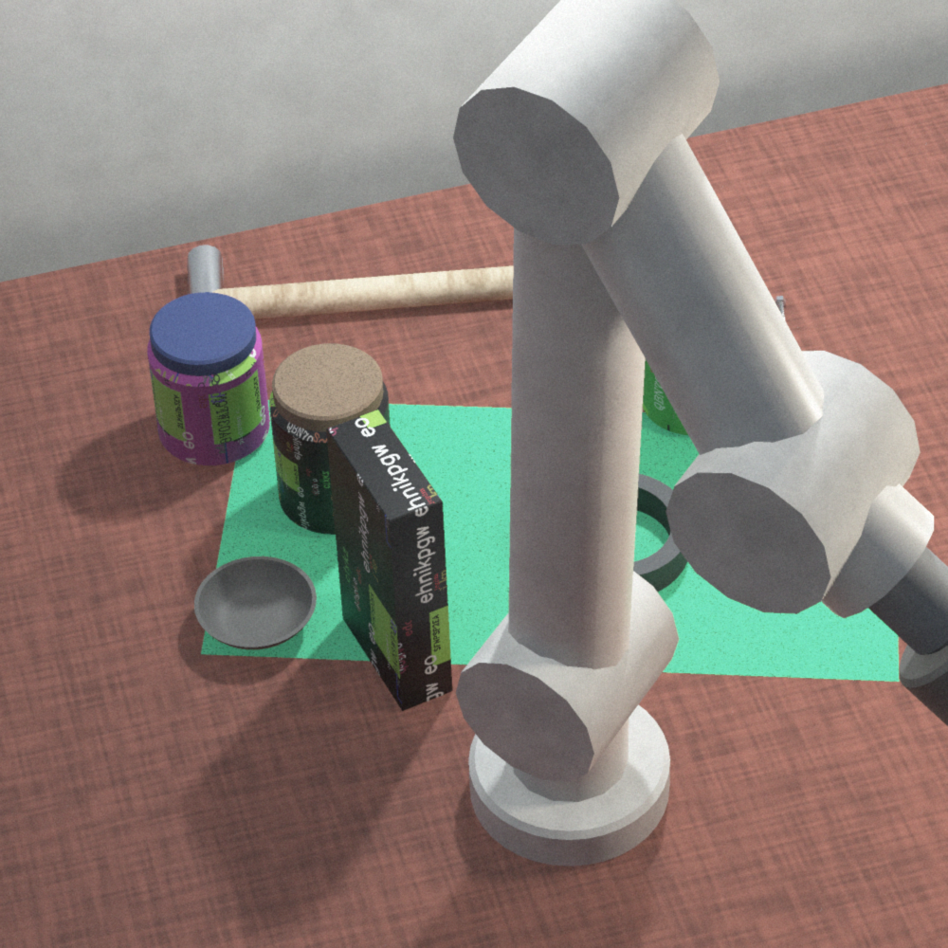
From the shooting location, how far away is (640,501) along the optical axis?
228.5 centimetres

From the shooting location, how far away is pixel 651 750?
2.10 meters

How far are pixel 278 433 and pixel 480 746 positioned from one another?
0.917 feet

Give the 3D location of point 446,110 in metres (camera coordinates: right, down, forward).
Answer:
(-0.023, -0.310, 2.772)

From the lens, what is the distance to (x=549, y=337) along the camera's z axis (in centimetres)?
177.5

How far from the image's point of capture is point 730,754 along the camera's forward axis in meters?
2.14

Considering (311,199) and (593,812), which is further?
(311,199)

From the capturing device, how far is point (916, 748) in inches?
84.06

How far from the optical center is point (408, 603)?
6.884 feet

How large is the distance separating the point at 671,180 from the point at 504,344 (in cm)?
74.1

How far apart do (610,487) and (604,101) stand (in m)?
0.30

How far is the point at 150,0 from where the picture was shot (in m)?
2.61

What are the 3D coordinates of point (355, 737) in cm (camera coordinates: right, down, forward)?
(-7.9, 17.5, 215.6)

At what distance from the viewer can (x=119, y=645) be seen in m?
2.22

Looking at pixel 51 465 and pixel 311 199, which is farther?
pixel 311 199

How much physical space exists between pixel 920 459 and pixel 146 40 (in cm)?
74.5

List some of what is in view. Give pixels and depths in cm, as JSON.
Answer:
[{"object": "bowl", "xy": [255, 602], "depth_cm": 223.7}, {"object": "hammer", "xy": [351, 289], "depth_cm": 242.9}]

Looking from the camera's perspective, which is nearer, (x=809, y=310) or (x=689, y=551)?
(x=689, y=551)
